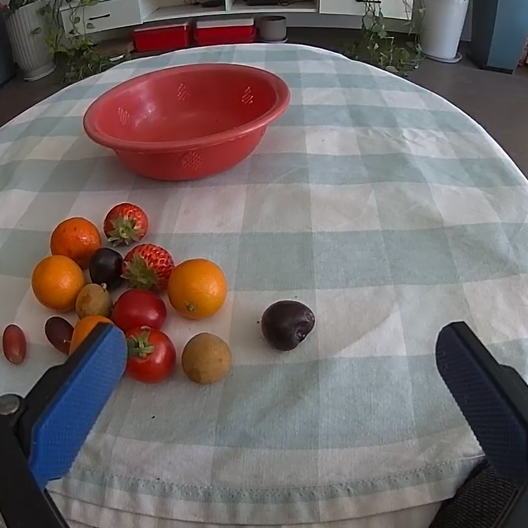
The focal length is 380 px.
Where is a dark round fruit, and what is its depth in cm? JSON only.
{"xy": [286, 322], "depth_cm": 20.5}
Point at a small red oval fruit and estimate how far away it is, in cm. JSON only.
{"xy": [13, 338], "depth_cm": 19.1}
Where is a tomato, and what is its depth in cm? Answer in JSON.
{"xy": [150, 347], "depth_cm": 17.8}
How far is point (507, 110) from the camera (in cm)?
153.2
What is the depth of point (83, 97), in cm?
48.6
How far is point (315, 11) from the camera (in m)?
1.820
